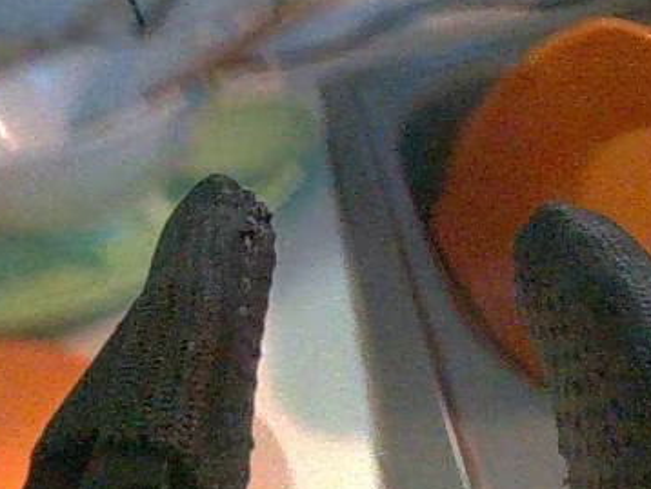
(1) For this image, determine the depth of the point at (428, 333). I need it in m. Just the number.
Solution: 0.251
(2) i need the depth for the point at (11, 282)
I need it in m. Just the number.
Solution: 0.325
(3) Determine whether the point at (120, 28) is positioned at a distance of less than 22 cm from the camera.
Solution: No
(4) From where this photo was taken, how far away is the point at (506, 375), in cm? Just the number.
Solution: 22.7
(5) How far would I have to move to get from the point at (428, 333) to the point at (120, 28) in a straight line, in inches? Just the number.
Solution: 14.9
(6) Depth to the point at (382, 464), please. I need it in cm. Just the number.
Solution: 20.6
